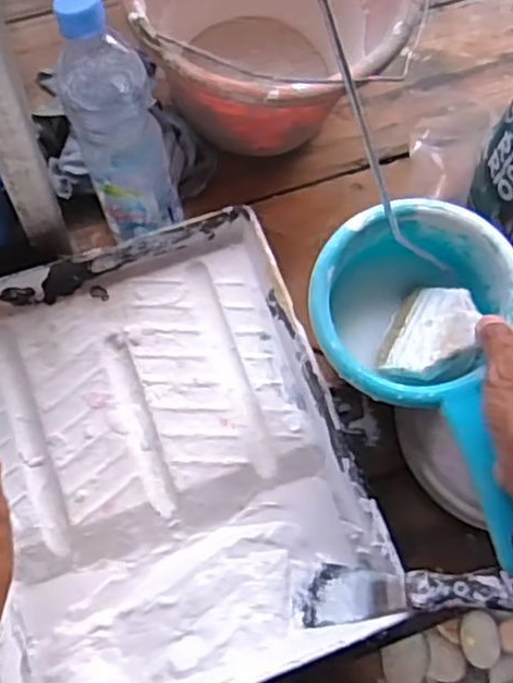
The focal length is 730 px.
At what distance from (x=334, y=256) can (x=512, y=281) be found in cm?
12.3

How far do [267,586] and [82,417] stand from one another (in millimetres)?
197

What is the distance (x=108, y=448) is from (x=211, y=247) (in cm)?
19.2

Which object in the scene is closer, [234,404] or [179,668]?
[179,668]

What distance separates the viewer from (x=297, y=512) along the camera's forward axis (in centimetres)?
60.6

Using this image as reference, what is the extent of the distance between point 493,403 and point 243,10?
49.2 centimetres

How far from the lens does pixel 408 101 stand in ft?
2.510

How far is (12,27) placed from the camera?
747 mm

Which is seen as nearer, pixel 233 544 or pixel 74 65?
pixel 74 65

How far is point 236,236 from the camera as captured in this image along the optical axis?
2.089ft

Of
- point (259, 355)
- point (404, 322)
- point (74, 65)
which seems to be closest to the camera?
point (74, 65)

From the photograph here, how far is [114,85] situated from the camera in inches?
20.49

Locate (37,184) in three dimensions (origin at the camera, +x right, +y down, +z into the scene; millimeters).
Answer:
(-162, -116, 523)

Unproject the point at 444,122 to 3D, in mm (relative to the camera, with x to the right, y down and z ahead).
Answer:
(181, -212, 699)

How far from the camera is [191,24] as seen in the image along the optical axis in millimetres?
711

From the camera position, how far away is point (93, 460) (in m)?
0.587

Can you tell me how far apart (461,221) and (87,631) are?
415 millimetres

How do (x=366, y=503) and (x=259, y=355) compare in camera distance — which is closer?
(x=366, y=503)

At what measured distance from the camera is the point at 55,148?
2.223 feet

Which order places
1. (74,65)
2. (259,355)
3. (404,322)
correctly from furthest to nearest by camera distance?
(259,355), (404,322), (74,65)

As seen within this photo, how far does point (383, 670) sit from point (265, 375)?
932mm

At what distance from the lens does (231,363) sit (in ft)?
2.023

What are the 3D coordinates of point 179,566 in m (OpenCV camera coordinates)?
(-0.062, 0.178, 0.588)
